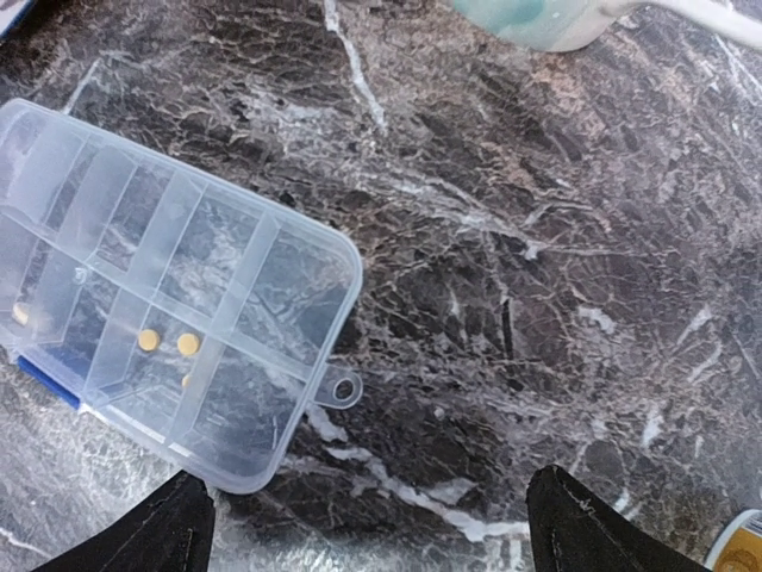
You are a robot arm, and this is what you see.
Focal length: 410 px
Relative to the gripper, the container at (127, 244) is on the left.
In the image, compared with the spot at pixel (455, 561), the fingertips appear higher.
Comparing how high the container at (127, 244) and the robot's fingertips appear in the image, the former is higher.
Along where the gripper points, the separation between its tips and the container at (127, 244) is 3.6 centimeters.
